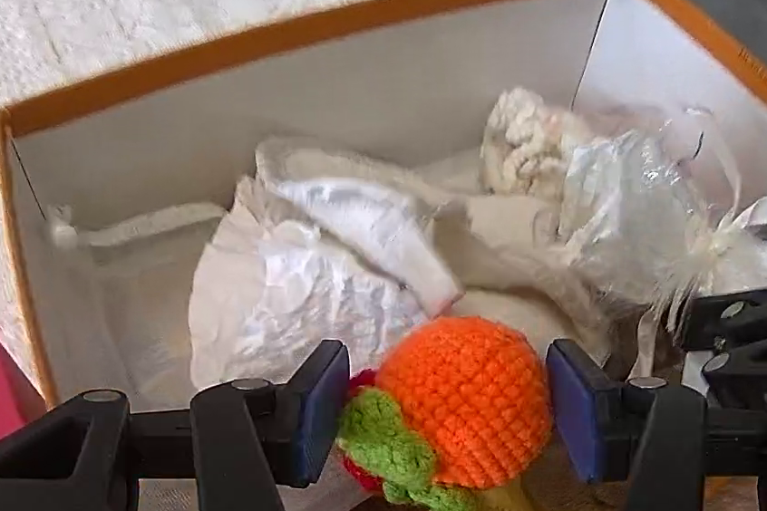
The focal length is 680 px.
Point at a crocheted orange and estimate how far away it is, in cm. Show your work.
Pixel: (469, 384)
Endpoints: (417, 432), (538, 359)
Size in the image = sqrt((538 - 417)^2 + (432 - 359)^2) = 141 px
Actual size ≈ 2.8 cm
Distance from the camera = focal length * actual size / size in the image = 680 * 2.8 / 141 = 13.5 cm
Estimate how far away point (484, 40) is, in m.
0.295
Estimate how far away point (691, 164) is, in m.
0.323
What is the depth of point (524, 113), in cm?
29.6
